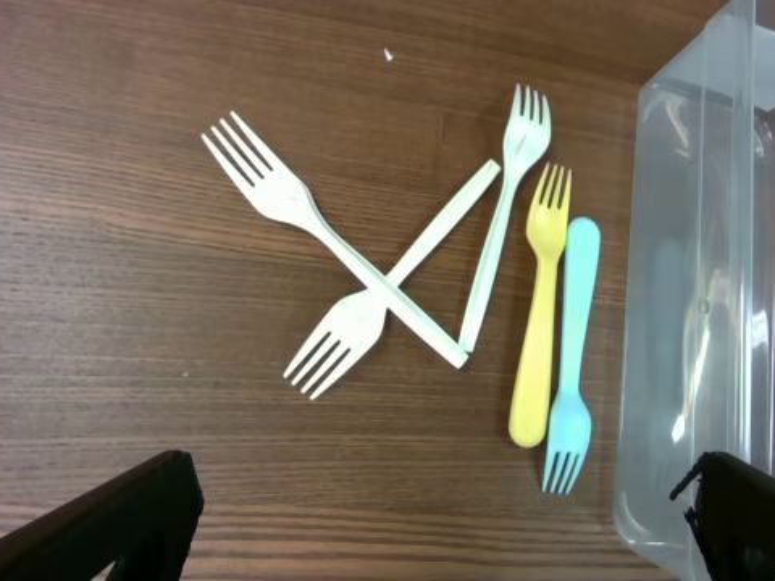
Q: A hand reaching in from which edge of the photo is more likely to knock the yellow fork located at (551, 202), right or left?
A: right
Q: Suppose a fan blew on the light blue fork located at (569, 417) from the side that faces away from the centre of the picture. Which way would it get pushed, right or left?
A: left
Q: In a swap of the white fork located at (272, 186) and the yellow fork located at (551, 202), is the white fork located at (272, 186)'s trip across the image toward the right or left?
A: right
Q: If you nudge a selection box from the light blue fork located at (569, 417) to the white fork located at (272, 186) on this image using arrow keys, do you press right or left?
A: left
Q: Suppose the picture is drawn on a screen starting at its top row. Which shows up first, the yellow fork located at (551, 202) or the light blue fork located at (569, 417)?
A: the yellow fork
